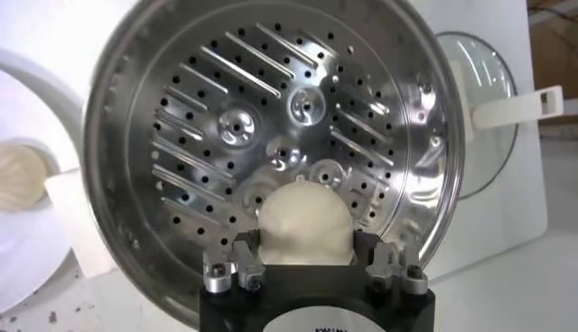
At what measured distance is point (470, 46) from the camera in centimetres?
52.3

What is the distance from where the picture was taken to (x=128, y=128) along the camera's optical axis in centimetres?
24.5

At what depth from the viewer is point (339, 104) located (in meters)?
0.303

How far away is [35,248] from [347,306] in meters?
0.410

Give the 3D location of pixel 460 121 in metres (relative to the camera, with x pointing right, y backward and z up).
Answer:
(0.146, -0.260, 0.042)

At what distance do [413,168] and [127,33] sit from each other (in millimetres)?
278

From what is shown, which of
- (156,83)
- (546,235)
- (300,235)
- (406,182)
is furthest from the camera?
(546,235)

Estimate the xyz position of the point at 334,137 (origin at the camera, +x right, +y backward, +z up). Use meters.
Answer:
(0.043, -0.307, 0.033)

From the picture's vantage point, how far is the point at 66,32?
36.9 cm

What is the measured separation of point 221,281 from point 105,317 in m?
0.374

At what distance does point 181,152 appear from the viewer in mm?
275

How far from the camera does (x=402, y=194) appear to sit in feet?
1.065

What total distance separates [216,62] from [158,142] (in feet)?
0.294

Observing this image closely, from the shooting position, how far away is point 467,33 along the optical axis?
1.709ft

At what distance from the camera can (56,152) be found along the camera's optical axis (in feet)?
1.178

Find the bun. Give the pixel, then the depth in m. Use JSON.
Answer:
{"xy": [304, 221], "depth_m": 0.223}

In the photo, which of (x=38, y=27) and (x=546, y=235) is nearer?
(x=38, y=27)
